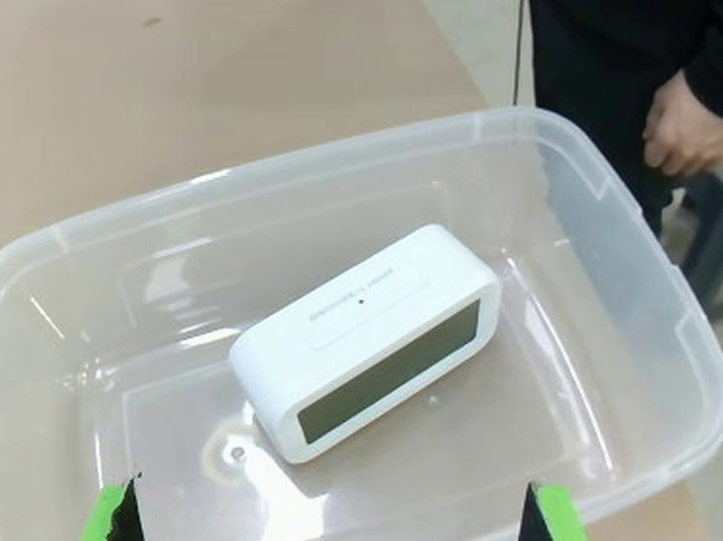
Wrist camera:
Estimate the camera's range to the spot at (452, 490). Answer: ~34.7 centimetres
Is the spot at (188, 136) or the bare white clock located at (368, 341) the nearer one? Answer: the bare white clock located at (368, 341)
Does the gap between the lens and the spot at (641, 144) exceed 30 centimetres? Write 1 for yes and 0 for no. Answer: 1
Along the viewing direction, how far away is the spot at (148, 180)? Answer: ~48.8 centimetres
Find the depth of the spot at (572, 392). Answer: ~37.3 centimetres
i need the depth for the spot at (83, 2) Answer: ~64.8 centimetres
